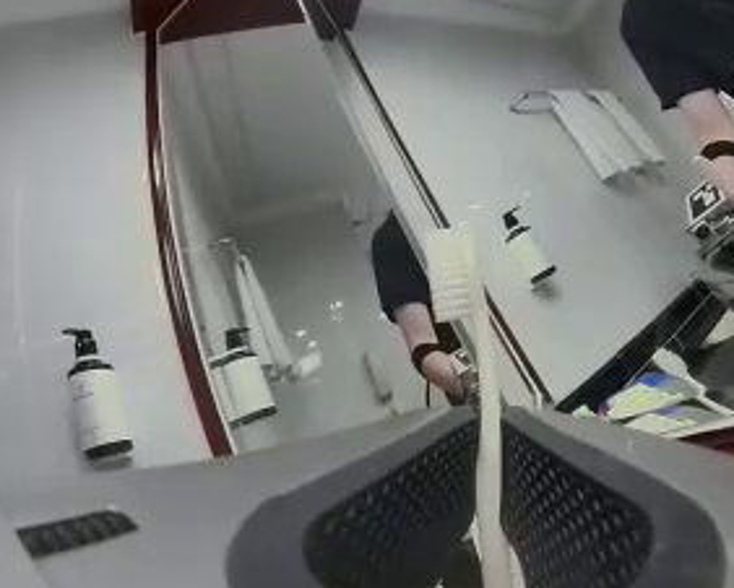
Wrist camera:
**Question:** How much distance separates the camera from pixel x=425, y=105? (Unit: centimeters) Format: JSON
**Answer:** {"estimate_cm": 94.2}

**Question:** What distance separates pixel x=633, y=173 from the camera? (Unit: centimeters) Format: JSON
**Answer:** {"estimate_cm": 107.2}

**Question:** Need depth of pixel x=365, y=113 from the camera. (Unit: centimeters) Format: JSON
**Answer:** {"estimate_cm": 88.7}

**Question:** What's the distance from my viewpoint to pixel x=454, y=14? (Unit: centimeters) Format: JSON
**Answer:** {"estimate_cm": 117.3}

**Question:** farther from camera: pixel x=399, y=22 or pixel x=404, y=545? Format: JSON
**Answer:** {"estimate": "pixel x=399, y=22"}

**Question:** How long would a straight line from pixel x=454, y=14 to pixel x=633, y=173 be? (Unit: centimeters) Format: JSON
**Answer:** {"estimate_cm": 88.7}

